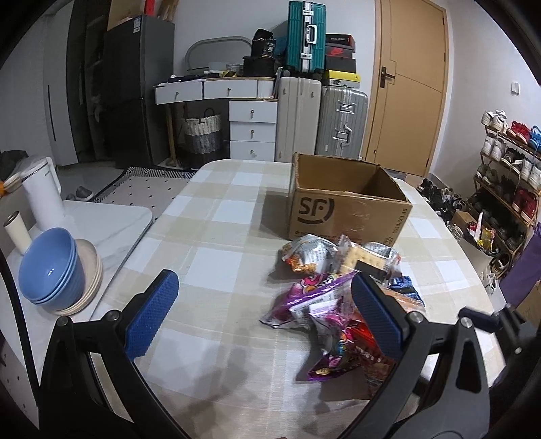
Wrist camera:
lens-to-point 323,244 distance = 29 centimetres
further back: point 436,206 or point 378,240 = point 436,206
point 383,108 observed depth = 187 centimetres
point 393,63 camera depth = 154 centimetres
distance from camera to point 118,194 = 149 centimetres
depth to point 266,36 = 125 centimetres
